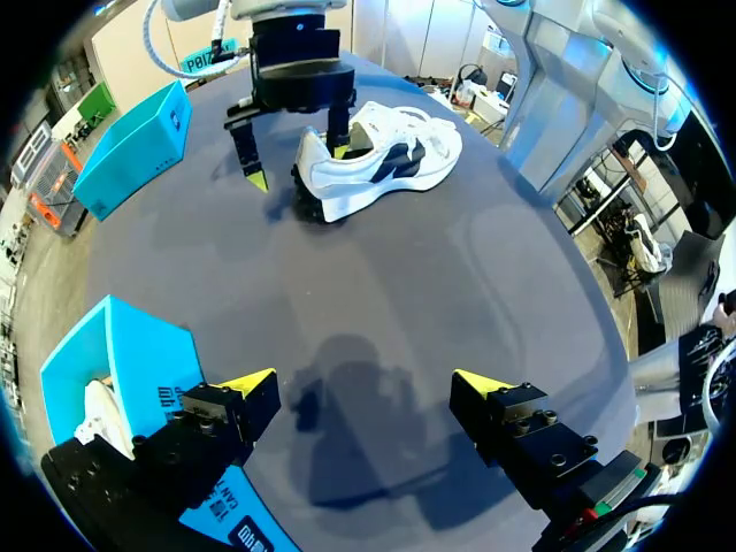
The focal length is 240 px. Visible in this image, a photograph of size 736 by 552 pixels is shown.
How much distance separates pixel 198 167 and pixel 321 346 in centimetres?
43.5

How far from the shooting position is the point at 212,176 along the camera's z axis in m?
0.355

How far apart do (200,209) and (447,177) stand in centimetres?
42.0

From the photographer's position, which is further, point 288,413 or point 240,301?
point 240,301

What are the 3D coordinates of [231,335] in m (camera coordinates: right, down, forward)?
(-0.161, 0.064, 0.255)

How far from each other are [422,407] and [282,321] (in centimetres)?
18.6

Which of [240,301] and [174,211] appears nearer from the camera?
[240,301]

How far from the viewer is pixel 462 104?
6.113ft

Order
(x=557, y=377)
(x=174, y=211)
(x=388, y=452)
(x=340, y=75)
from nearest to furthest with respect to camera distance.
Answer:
(x=340, y=75) → (x=388, y=452) → (x=557, y=377) → (x=174, y=211)

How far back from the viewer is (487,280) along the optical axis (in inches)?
11.75

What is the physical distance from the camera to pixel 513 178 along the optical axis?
385mm

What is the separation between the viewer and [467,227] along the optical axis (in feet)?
1.082

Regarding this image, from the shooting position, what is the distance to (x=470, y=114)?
1.851m

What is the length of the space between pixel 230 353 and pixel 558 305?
46.3 cm

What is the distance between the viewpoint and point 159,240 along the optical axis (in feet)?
0.984

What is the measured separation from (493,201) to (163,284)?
544 millimetres

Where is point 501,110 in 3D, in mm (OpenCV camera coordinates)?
(1251, -1573, 1564)

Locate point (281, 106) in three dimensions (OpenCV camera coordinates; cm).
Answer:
(-6.3, -12.9, 13.7)

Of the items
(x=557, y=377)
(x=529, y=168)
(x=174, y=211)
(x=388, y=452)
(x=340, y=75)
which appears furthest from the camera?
(x=529, y=168)

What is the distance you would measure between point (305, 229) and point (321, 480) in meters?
0.313

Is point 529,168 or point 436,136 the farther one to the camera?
point 529,168

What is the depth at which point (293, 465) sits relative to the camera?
0.204m

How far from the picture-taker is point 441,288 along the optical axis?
11.46 inches
